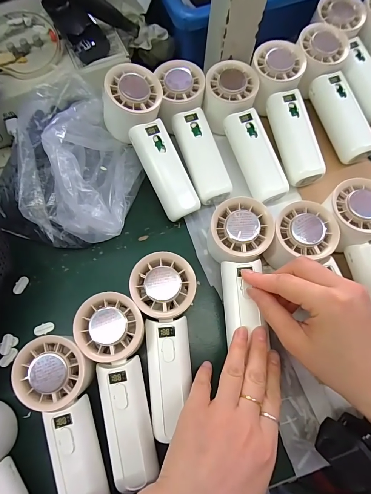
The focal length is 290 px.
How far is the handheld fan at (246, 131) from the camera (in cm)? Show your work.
Edges: (222, 61), (263, 202)
Actual size ≈ 16.4 cm
Apparent size = √((263 - 222)² + (202 - 61)²) = 147 px
Depth = focal length × actual size / apparent size = 290 × 16.4 / 147 = 32.4 cm
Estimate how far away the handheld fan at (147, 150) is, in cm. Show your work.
Edges: (119, 64), (172, 221)
Actual size ≈ 17.5 cm
Apparent size = √((172 - 119)² + (221 - 64)²) = 166 px
Depth = focal length × actual size / apparent size = 290 × 17.5 / 166 = 30.6 cm
